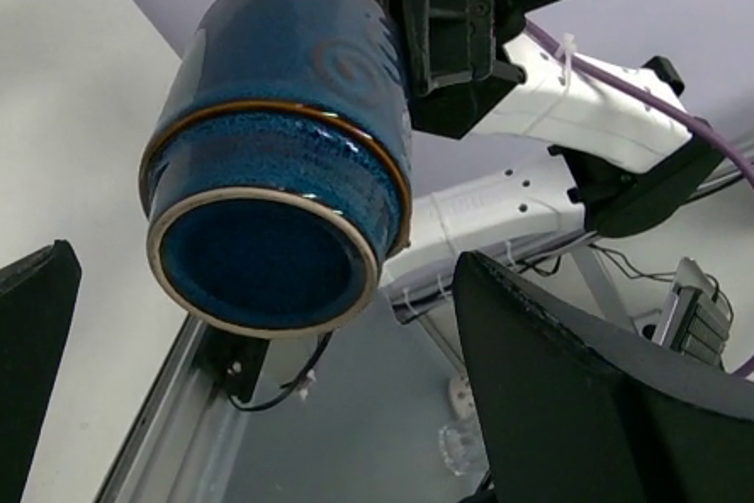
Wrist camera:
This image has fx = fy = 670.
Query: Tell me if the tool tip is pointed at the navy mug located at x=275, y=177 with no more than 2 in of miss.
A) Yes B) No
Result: A
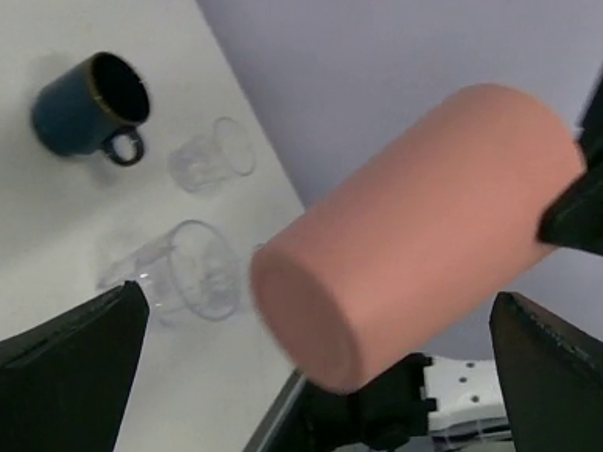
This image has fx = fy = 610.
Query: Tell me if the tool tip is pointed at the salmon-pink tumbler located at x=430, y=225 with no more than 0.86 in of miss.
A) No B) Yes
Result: A
